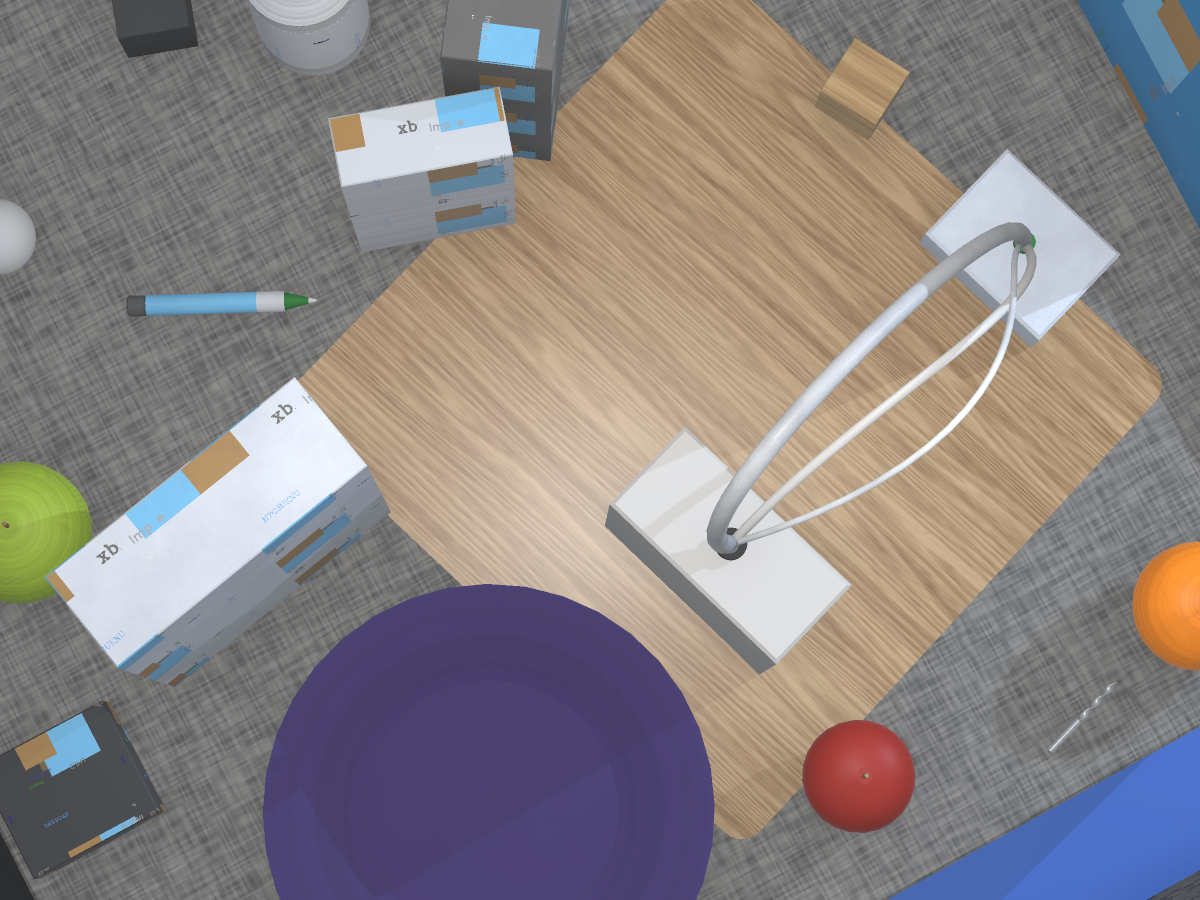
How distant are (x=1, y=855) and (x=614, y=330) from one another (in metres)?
0.682

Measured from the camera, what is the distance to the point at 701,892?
1.574m

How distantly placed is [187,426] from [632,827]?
0.348m

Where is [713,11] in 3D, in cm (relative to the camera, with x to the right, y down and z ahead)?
(6.8, -26.2, 164.2)

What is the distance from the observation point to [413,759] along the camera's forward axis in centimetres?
157.6

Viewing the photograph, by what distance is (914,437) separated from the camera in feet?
5.284

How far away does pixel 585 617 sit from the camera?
1.576 metres

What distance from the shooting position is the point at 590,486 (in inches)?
63.11

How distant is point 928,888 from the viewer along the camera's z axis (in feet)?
7.569

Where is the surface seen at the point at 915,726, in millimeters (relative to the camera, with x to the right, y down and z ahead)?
(183, 160, 1589)

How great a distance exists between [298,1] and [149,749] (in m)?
0.435

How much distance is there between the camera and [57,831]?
154.1 cm

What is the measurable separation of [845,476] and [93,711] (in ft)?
1.488

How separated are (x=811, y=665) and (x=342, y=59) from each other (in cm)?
44.9

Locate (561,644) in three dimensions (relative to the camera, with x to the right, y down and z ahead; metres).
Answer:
(-0.022, 0.112, 1.578)

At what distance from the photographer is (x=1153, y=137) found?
1632 mm

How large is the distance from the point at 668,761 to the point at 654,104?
389 millimetres

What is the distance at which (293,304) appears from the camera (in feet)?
5.263
